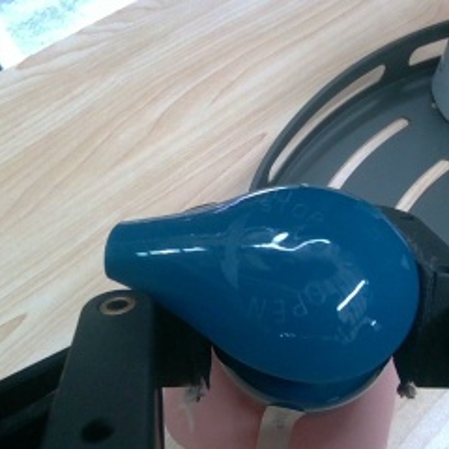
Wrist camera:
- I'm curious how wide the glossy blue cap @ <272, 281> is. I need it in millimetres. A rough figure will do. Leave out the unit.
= 48
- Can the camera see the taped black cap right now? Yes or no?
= No
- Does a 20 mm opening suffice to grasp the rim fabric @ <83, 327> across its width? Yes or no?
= No rim fabric in view
